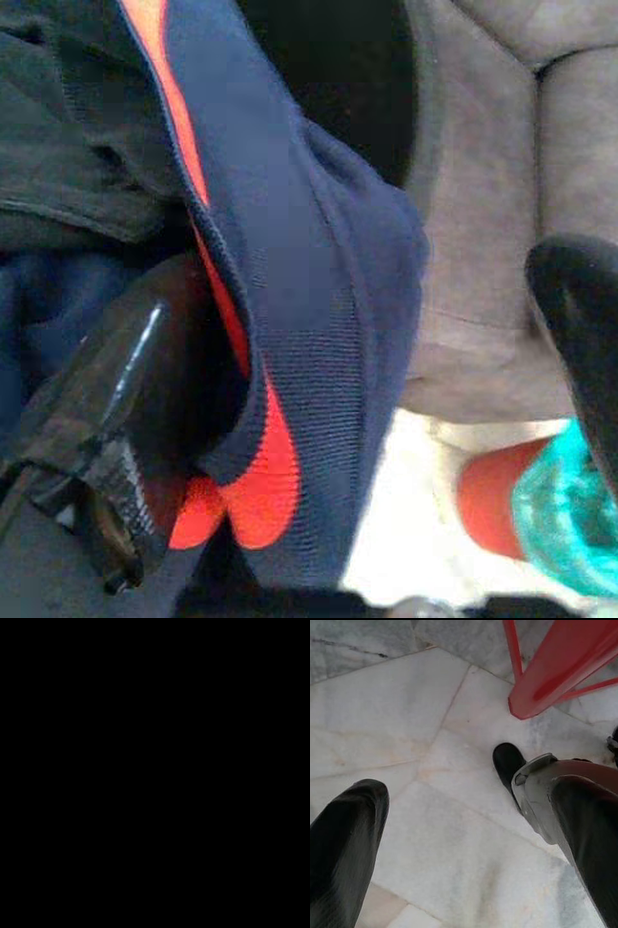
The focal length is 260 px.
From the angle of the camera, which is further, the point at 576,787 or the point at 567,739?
the point at 567,739

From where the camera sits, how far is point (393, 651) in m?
0.622

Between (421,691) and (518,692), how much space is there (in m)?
0.242

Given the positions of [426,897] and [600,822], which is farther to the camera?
[426,897]

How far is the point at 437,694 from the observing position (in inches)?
24.83

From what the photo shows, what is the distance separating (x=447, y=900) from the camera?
0.696 metres

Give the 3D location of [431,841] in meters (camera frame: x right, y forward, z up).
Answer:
(-0.084, 0.677, -0.176)

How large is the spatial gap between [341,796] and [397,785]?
1.975ft

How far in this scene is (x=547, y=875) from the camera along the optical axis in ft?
2.199

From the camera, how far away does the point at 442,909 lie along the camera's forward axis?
0.701 m

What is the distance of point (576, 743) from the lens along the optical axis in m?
0.637

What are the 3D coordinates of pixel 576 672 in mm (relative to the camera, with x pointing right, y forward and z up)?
(140, 329, 126)

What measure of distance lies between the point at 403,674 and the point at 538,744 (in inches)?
14.54

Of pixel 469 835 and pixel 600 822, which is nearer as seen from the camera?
pixel 600 822

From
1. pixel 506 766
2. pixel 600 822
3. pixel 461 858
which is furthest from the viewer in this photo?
pixel 461 858

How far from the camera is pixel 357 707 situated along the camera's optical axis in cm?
64.6

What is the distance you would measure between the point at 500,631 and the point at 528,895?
25.71 inches

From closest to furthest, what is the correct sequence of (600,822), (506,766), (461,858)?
(600,822), (506,766), (461,858)

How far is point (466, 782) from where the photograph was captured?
65.3 cm

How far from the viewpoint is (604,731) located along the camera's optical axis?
0.631 metres

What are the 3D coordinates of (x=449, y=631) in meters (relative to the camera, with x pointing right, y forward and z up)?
(-0.034, 0.609, 0.335)

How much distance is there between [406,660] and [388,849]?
485 mm

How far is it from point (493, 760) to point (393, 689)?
0.299m
